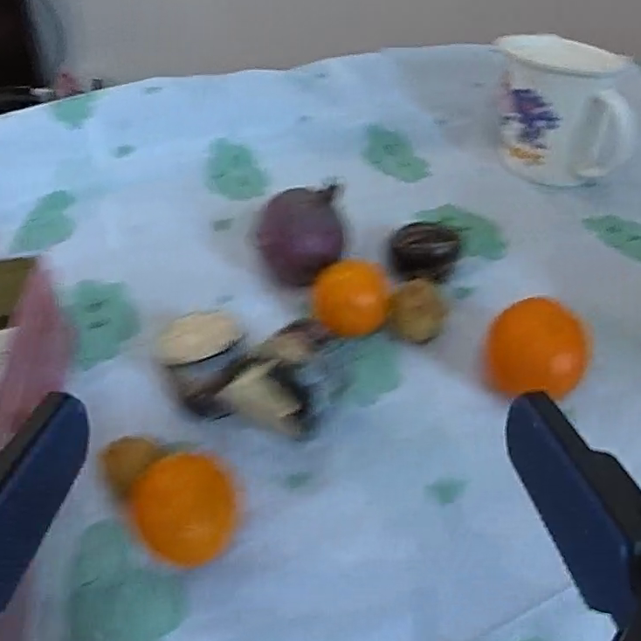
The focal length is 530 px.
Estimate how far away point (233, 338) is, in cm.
20.3
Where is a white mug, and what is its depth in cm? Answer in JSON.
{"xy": [561, 114], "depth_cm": 32.6}
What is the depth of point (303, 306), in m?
0.269
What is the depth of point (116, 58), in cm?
156.1
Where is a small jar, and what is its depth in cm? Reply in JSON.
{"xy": [200, 346], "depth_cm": 20.0}
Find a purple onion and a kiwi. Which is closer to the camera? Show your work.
Purple onion: pixel (300, 232), depth ≈ 26.2 cm
Kiwi: pixel (418, 311), depth ≈ 23.4 cm
Compare the depths: 23.4 < 26.2
Closer: kiwi
